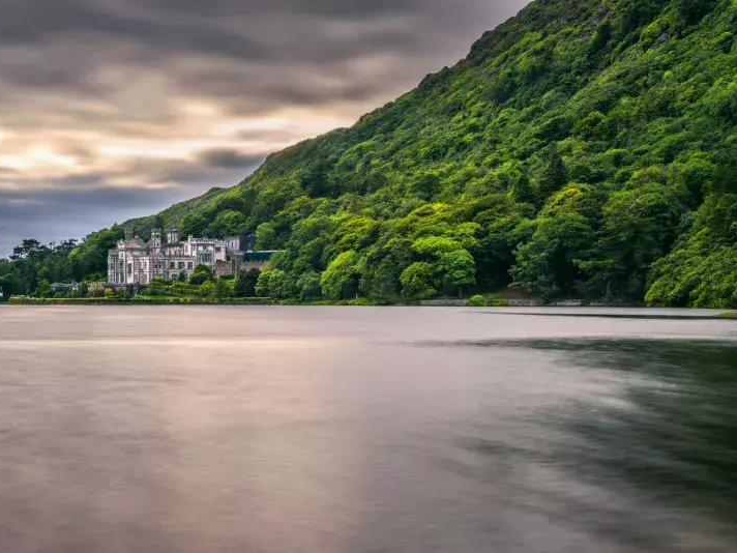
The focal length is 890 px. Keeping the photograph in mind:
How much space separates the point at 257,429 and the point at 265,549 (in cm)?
945

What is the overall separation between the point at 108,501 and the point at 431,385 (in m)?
16.1

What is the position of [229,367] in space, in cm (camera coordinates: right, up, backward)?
(-551, -359, -3547)

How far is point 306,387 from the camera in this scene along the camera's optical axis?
2830 centimetres

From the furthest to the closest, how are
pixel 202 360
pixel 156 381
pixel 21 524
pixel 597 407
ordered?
pixel 202 360 > pixel 156 381 > pixel 597 407 > pixel 21 524

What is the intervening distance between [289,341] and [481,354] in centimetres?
1554

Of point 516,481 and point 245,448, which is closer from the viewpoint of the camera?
point 516,481

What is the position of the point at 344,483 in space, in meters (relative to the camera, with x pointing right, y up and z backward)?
(-0.39, -3.29, -14.23)

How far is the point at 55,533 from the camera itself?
1134cm

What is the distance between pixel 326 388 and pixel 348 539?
1695 cm

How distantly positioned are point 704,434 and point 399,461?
6.75 metres

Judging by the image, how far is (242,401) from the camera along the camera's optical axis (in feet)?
82.2

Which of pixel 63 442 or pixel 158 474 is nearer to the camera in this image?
pixel 158 474

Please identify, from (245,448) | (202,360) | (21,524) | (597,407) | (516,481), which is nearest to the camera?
(21,524)

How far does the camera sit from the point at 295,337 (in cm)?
5571

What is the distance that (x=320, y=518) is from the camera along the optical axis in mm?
12028

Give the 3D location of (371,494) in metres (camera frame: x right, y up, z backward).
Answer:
(0.04, -3.24, -13.31)

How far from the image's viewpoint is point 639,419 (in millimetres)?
20262

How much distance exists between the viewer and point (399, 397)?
25333 millimetres

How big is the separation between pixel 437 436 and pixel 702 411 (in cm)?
722

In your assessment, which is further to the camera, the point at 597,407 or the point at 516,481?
the point at 597,407

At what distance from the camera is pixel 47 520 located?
471 inches

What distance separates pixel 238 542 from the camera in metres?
10.9
